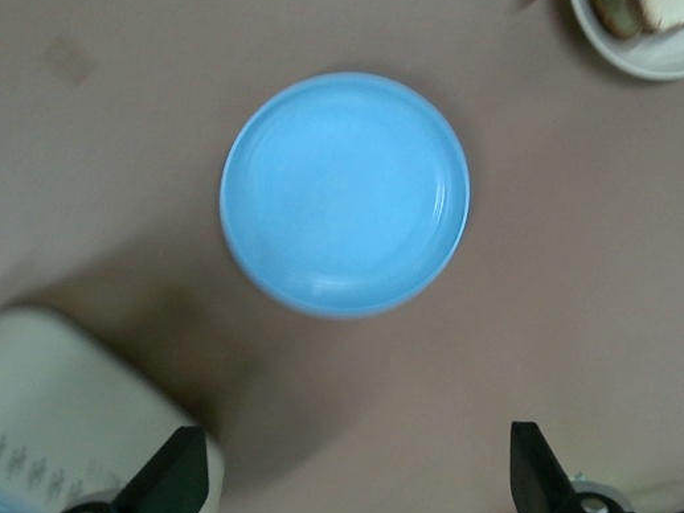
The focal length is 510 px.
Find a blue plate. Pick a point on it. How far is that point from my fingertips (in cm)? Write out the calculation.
Where the fingertips would meet: pixel (362, 433), depth ≈ 16.4 cm
Blue plate: pixel (344, 191), depth ≈ 42.6 cm
Forward = object depth − fingertip depth = 42.6 − 16.4 = 26.2 cm
Right of the fingertips ≈ -3.1 cm
Down from the fingertips ≈ -10.3 cm
Straight-line distance = √(forward² + right² + down²) = √(26.2² + (-3.1)² + (-10.3)²) = 28.3 cm
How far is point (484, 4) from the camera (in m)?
0.406
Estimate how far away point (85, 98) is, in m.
0.375
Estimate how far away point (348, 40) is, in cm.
39.6
